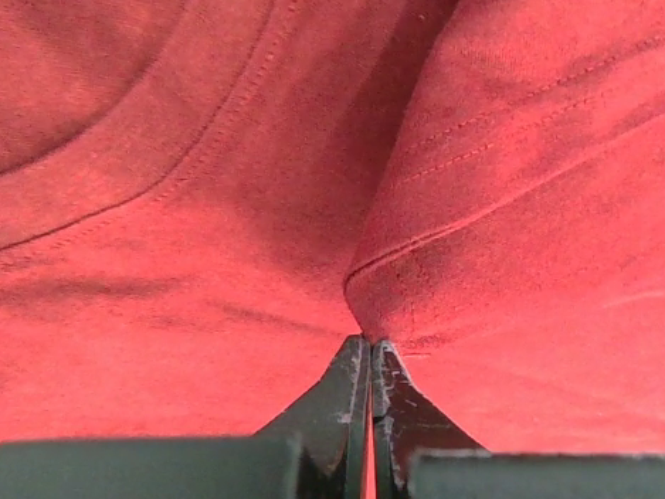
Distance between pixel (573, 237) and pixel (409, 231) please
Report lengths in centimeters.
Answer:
6.1 cm
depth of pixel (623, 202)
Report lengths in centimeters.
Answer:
17.8 cm
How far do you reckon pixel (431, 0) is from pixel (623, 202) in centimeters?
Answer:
9.2 cm
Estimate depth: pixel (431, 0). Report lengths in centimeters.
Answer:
14.7 cm
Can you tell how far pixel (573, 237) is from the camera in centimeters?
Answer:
17.8 cm
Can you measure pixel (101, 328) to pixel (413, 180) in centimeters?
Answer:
9.9 cm
